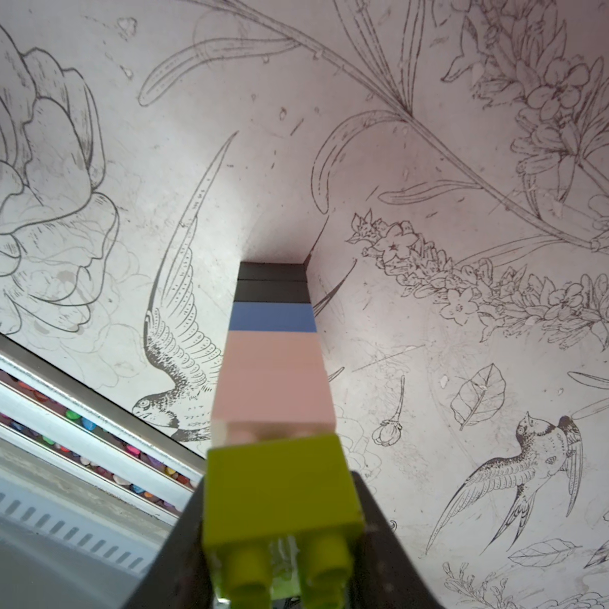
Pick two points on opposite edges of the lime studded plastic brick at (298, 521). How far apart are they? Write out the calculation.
True size ≈ 2.8 cm
Opposite edges: (203, 521), (363, 521)
Apparent size = 363 - 203 = 160 px
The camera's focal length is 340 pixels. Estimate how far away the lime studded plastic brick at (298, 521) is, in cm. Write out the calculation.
Depth = focal length × true size / apparent size = 340 × 2.8 / 160 = 5.9 cm
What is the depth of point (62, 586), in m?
0.282
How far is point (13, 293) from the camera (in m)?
0.172
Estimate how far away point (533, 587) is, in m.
0.316
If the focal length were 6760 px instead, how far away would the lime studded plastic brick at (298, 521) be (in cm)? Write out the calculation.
Depth = focal length × true size / apparent size = 6760 × 2.8 / 160 = 118.3 cm
